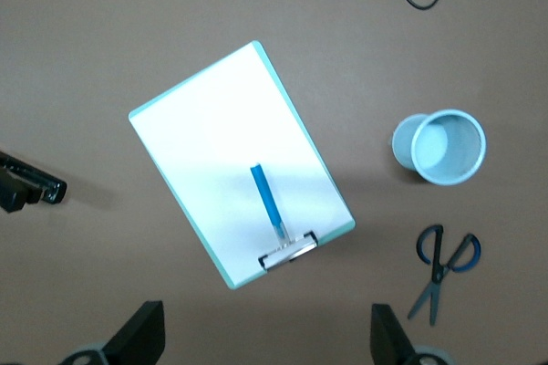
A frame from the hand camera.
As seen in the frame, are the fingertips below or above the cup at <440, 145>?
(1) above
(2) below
(2) below
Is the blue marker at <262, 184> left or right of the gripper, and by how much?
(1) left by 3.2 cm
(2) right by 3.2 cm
(1) left by 3.2 cm
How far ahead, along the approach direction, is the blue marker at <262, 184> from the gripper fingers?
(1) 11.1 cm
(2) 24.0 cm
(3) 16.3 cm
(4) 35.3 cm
(4) 35.3 cm
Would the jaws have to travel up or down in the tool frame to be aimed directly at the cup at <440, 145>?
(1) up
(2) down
(1) up
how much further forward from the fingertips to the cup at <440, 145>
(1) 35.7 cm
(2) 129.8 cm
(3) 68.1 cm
(1) 35.7 cm
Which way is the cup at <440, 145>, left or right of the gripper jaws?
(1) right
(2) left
(1) right
